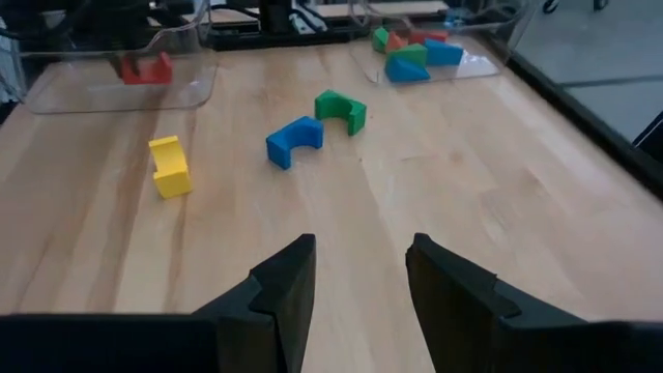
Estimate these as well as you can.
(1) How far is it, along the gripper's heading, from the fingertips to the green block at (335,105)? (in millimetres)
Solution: 340 mm
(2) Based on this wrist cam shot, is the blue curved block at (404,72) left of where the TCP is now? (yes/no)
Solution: no
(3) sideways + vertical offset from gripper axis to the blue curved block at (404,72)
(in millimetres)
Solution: right by 93 mm and up by 41 mm
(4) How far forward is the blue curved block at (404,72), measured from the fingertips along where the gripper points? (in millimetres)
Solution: 431 mm
